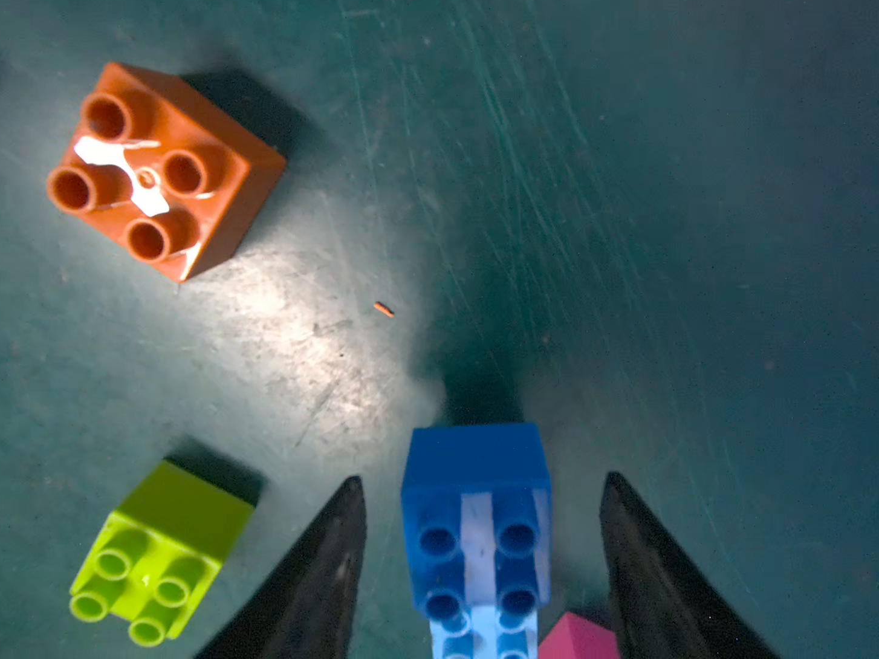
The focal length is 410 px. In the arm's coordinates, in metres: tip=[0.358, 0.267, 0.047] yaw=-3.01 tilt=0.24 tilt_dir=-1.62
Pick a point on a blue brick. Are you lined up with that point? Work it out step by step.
Blue brick: at (471, 537)
Going straight down, the gripper lands at: (492, 522)
Gap right in the image ≈ -0.005 m
Gap up in the image ≈ 0.001 m
Image right, in the arm's axes = (cos(yaw), sin(yaw)) = (cos(-3.01), sin(-3.01)) = (-0.991, -0.131)
Image up, in the arm's axes = (-sin(yaw), cos(yaw)) = (0.131, -0.991)
Move = gap right · image right + gap up · image up = -0.005 · (-0.991, -0.131) + 0.001 · (0.131, -0.991) = (0.005, 0.000) m
New position = tip + move = (0.358, 0.267) + (0.005, 0.000) = (0.363, 0.267) m
Length of the move = √(0.005² + 0.000²) = 0.005 m
Lined up (within 0.02 m)? 0.005 < 0.02, so yes
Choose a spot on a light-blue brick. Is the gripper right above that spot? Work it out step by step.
Light-blue brick: at (485, 630)
Going straight down, the gripper lands at: (492, 522)
Gap right in the image ≈ -0.001 m
Gap up in the image ≈ -0.025 m
Image right, in the arm's axes = (cos(yaw), sin(yaw)) = (cos(-3.01), sin(-3.01)) = (-0.991, -0.131)
Image up, in the arm's axes = (-sin(yaw), cos(yaw)) = (0.131, -0.991)
Move = gap right · image right + gap up · image up = -0.001 · (-0.991, -0.131) + (-0.025) · (0.131, -0.991) = (-0.002, 0.025) m
New position = tip + move = (0.358, 0.267) + (-0.002, 0.025) = (0.356, 0.292) m
Length of the move = √((-0.002)² + 0.025²) = 0.025 m
Lined up (within 0.02 m)? 0.025 ≥ 0.02, so no
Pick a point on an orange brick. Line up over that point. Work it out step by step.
Orange brick: at (158, 173)
Going straight down, the gripper lands at: (492, 522)
Gap right in the image ≈ -0.072 m
Gap up in the image ≈ 0.072 m
Image right, in the arm's axes = (cos(yaw), sin(yaw)) = (cos(-3.01), sin(-3.01)) = (-0.991, -0.131)
Image up, in the arm's axes = (-sin(yaw), cos(yaw)) = (0.131, -0.991)
Move = gap right · image right + gap up · image up = -0.072 · (-0.991, -0.131) + 0.072 · (0.131, -0.991) = (0.081, -0.062) m
New position = tip + move = (0.358, 0.267) + (0.081, -0.062) = (0.439, 0.205) m
Length of the move = √(0.081² + (-0.062)²) = 0.102 m
Lined up already (within 0.02 m)? 0.102 ≥ 0.02, so no
